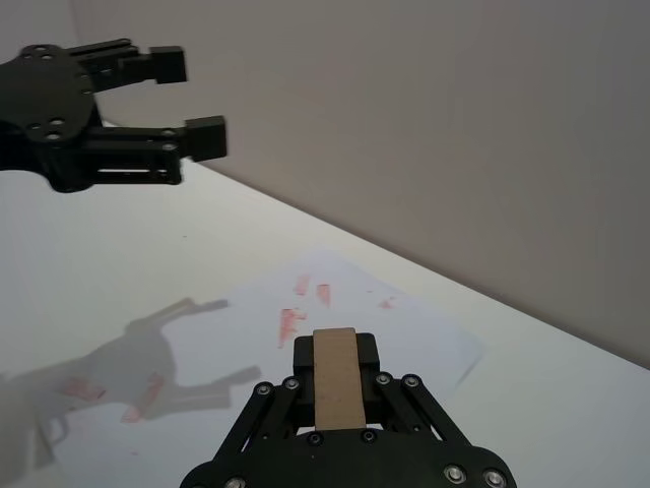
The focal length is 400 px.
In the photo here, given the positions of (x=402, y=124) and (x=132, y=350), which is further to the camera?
(x=402, y=124)

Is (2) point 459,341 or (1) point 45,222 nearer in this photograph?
(2) point 459,341

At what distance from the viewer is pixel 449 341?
34.5cm

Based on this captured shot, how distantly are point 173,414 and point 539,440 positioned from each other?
254mm

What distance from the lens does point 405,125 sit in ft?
1.272

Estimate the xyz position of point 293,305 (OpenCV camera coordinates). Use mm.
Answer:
(-29, 56, 369)

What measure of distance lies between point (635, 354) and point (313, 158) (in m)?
0.369

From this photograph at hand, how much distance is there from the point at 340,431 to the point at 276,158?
0.442 metres

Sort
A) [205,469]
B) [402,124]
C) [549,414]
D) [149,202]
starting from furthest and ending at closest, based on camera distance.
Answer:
[149,202]
[402,124]
[549,414]
[205,469]

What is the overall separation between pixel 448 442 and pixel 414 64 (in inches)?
13.19

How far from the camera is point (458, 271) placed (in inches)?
16.33

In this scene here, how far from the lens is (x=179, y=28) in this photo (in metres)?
0.535

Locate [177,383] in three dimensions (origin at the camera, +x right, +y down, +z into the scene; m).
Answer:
(-0.109, 0.103, 0.294)

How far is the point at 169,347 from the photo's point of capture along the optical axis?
322 millimetres

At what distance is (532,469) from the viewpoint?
259 mm

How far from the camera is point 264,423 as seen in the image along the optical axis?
0.125 m

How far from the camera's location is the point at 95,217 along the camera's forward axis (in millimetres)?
465

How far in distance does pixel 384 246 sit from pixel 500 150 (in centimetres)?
16.8

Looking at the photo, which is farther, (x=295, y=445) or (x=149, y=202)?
(x=149, y=202)

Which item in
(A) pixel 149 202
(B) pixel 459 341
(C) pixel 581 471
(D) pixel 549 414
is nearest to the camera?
(C) pixel 581 471

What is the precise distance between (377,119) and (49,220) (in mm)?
385

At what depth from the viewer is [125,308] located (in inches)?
13.91

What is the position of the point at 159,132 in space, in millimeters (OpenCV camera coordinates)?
(-74, -50, 179)
